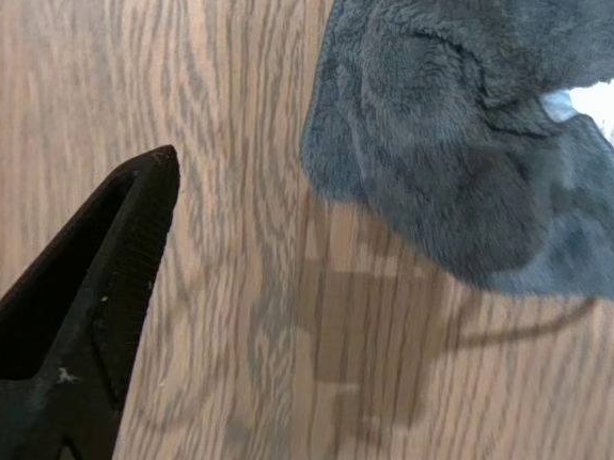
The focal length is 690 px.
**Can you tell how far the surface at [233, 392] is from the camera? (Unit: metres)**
I'd say 0.334 m.

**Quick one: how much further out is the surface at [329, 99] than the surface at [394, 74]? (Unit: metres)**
My estimate is 0.064 m.

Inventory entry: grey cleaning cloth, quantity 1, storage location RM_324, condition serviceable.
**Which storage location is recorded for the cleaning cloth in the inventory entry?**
RM_324

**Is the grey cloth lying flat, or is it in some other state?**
Crumpled and bunched up

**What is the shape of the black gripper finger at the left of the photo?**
It is elongated and tapers to a narrow, rounded tip.

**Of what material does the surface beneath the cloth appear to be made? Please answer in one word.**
Wood

